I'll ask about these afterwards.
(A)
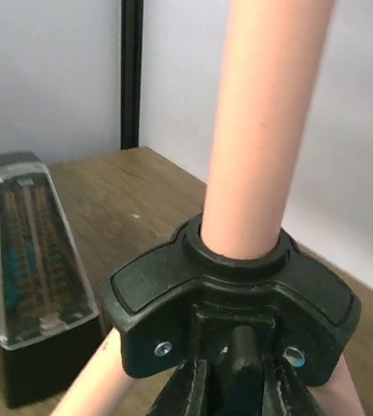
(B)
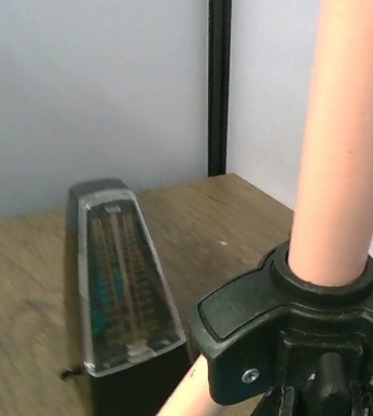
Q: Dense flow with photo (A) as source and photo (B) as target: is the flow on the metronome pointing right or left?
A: right
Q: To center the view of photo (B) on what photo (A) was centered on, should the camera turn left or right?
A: right
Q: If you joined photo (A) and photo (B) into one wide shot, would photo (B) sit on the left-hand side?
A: yes
